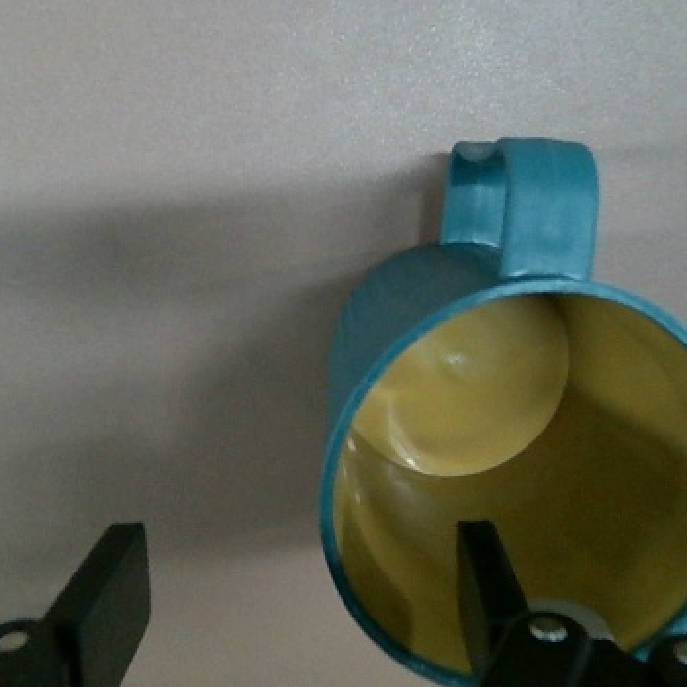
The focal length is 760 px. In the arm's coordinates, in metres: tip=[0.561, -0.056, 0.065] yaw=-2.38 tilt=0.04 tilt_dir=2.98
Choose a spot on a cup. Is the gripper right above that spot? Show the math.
Cup: at (535, 447)
Going straight down, the gripper lands at: (310, 435)
Error right in the picture: about 0.067 m
Error up in the picture: about -0.001 m
Picture right, in the arm's axes = (cos(yaw), sin(yaw)) = (cos(-2.38), sin(-2.38)) = (-0.724, -0.690)
Picture up, in the arm's axes = (-sin(yaw), cos(yaw)) = (0.690, -0.724)
Move = error right * picture right + error up * picture up = 0.067 * (-0.724, -0.690) + (-0.001) * (0.690, -0.724) = (-0.049, -0.046) m
New position = tip + move = (0.561, -0.056) + (-0.049, -0.046) = (0.512, -0.102) m
Length of the move = sqrt((-0.049)^2 + (-0.046)^2) = 0.067 m
Lined up (within 0.02 m)? 0.067 >= 0.02, so no
